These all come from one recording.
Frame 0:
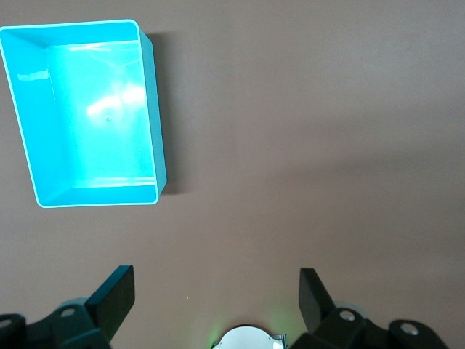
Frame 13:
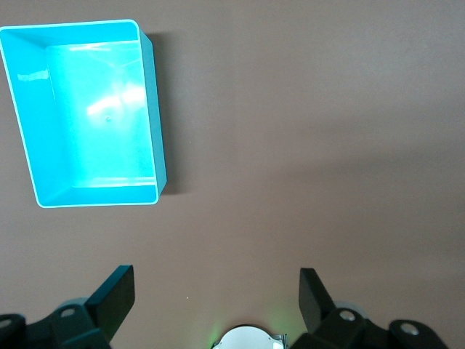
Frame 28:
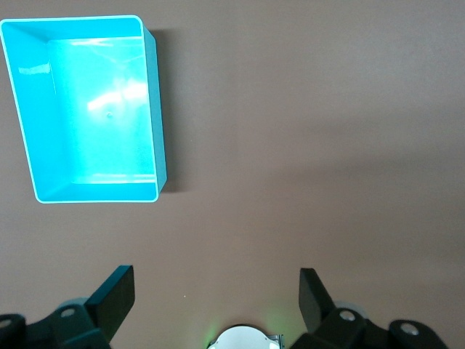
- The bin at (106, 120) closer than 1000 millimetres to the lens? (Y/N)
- Y.
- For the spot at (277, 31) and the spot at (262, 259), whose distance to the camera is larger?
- The spot at (262, 259).
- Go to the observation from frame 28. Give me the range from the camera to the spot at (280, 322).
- Around 718 millimetres.
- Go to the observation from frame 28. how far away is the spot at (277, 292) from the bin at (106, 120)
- Around 569 millimetres.
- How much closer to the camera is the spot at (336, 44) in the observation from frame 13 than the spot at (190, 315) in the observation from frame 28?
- 167 millimetres.
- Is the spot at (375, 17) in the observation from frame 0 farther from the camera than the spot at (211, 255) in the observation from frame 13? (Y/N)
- N.
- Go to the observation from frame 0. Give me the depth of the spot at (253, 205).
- Around 642 millimetres.
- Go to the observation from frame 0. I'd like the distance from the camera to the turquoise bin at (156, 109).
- Around 580 millimetres.
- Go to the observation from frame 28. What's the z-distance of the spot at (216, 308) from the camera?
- Around 713 millimetres.
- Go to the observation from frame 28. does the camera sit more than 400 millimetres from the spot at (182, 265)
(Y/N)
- Y.
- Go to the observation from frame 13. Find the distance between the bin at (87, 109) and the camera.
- Around 601 millimetres.
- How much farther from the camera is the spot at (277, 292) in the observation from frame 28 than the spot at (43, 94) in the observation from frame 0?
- 121 millimetres.
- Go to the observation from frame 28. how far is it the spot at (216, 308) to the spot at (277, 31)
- Around 653 millimetres.
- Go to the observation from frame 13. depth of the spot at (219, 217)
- Around 652 millimetres.
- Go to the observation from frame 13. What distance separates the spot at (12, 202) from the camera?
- Around 656 millimetres.
